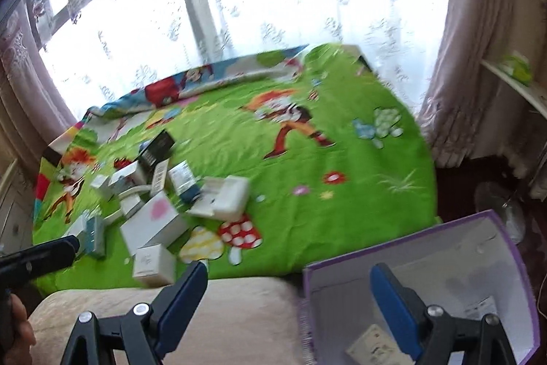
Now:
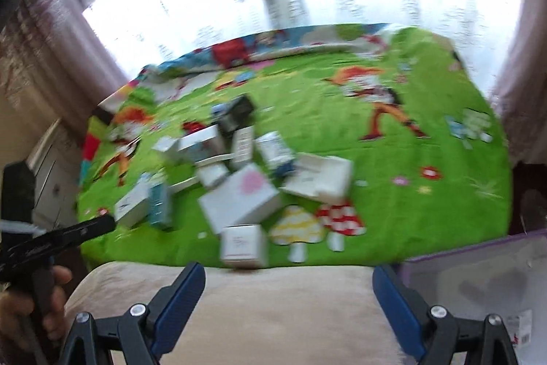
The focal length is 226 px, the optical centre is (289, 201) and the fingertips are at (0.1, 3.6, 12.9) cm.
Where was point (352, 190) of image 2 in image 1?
[249, 205]
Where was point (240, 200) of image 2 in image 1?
[149, 224]
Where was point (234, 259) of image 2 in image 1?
[142, 276]
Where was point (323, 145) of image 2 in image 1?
[228, 169]
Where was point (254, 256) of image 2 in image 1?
[156, 271]
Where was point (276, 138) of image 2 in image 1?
[184, 166]
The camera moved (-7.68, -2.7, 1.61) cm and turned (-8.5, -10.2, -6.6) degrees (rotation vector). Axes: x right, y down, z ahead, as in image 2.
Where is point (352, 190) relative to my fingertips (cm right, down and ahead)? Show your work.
Match in image 1: (249, 205)
Lens distortion: small
With the camera's turn undone = (249, 205) rotated by (8.5, 10.2, 6.6) degrees = (291, 169)
Shift in x = 291 - 352 = -61 px
Pixels from centre = 291 - 289 = 2 px
Depth = (focal length * move right - pixels from centre * move ahead) / shift = (226 * (-7.68) - 2 * 1.61) / (-61) = (-1735.68 - 3.22) / (-61) = -1738.9 / (-61) = 28.5 cm
Right of the camera ~ 8.3 cm
Down from the camera ~ -1.5 cm
Offset = (right, down, depth) - fingertips = (8.3, -1.5, 28.5) - (0.1, 3.6, 12.9) = (8.2, -5.1, 15.6) cm
Would closing now pinch that exact spot? no
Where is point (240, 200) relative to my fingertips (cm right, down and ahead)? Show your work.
Match in image 1: (149, 224)
Lens distortion: too large to triangulate
Estimated depth ~ 26.9 cm
Right of the camera = (x - centre x) * depth / focal length = (240 - 289) * 26.9 / 226 = -5.8 cm
Down from the camera = (y - centre y) * depth / focal length = (200 - 201) * 26.9 / 226 = -0.1 cm
Offset = (right, down, depth) - fingertips = (-5.8, -0.1, 26.9) - (0.1, 3.6, 12.9) = (-5.9, -3.7, 14.0) cm
Would closing now pinch that exact spot? no
